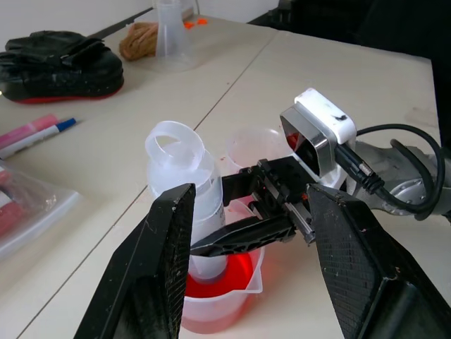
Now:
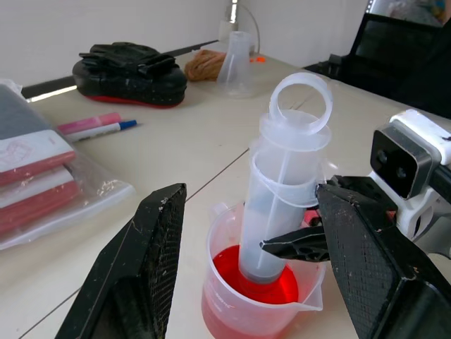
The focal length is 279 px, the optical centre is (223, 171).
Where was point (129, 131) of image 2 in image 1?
[69, 131]
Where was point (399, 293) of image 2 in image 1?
on the gripper
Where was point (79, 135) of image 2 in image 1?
[13, 148]
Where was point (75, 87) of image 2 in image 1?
[1, 93]
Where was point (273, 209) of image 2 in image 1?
hidden
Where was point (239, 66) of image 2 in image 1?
[174, 36]
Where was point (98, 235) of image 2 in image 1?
[51, 252]
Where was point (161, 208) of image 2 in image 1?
on the gripper
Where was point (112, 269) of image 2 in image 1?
on the gripper
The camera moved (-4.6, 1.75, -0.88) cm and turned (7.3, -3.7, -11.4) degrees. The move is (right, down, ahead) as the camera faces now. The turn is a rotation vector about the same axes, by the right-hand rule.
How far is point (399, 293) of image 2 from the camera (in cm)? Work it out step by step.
Match in image 1: it moves with the camera, so can't triangulate
Estimated depth ≈ 5.8 cm
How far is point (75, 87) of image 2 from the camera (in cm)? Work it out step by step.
Match in image 1: (1, 93)
Lens distortion: small
Corrected for the turn = (1, 93) rotated by (-7.3, 3.7, 11.4) degrees = (50, 96)
Disparity in x = 50 - 75 = -25 px
Pixels from centre = 50 - 223 = -173 px
Depth = (focal length × move right - pixels from centre × move ahead) / disparity = (279 × (-4.6) - (-173) × (-0.88)) / (-25) = (-1283.4 - 152.24) / (-25) = -1435.64 / (-25) = 57.4 cm
